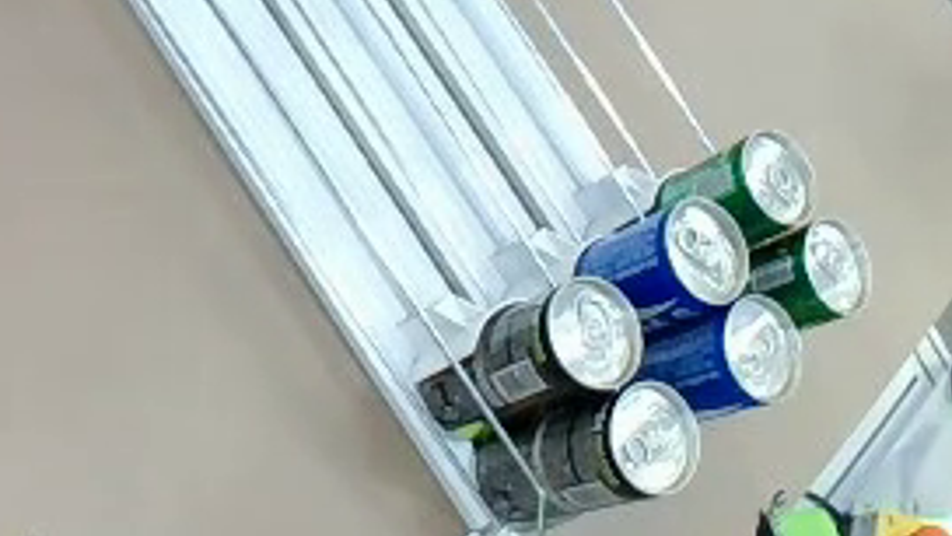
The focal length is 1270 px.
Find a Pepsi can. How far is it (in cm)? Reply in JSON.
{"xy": [736, 359], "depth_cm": 55.7}
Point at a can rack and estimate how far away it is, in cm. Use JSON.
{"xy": [386, 106], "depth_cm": 68.3}
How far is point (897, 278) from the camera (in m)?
0.844
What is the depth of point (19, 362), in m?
0.558
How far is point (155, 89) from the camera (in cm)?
63.2
